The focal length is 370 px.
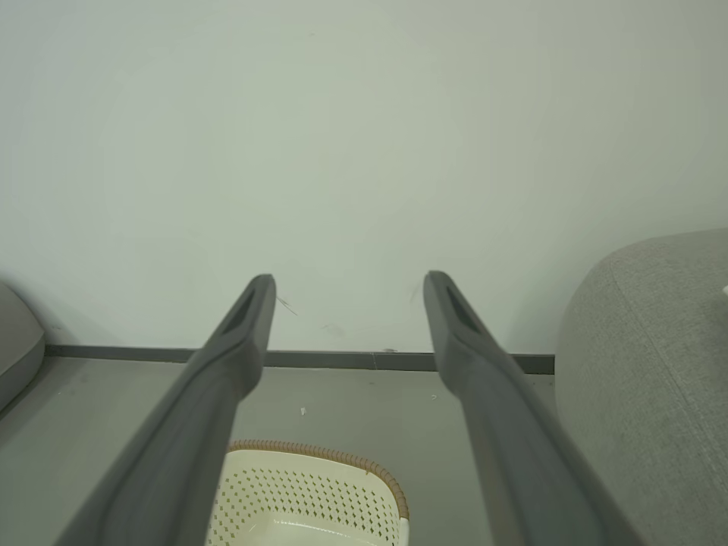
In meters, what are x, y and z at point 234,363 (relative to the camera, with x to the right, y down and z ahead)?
(-0.028, 0.020, 0.081)

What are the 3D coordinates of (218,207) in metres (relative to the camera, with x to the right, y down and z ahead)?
(-0.252, -0.115, 0.632)

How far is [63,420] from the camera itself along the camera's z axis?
803 mm

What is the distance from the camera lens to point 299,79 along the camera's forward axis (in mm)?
493

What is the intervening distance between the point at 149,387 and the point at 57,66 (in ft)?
2.229

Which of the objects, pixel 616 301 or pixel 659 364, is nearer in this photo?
pixel 659 364

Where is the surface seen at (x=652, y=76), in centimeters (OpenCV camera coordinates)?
(31.5, -21.5, 42.5)

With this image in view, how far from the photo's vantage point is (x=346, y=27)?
0.450m

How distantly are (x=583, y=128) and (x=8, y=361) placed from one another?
1.190 m

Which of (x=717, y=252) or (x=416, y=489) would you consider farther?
(x=416, y=489)

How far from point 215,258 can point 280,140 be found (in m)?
0.277

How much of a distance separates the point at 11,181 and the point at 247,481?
749mm

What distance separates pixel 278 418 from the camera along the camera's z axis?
72.0 cm

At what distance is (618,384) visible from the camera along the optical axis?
32.5cm

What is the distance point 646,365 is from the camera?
0.304 m

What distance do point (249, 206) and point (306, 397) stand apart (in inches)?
15.54

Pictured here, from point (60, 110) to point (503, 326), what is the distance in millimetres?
837

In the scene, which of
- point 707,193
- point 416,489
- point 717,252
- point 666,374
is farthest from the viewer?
point 416,489

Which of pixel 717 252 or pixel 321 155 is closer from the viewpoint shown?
pixel 717 252

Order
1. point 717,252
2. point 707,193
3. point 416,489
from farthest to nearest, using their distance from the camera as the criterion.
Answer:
point 416,489, point 707,193, point 717,252

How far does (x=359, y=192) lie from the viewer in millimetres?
568

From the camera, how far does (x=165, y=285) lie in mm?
766

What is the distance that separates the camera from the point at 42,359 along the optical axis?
3.054 feet
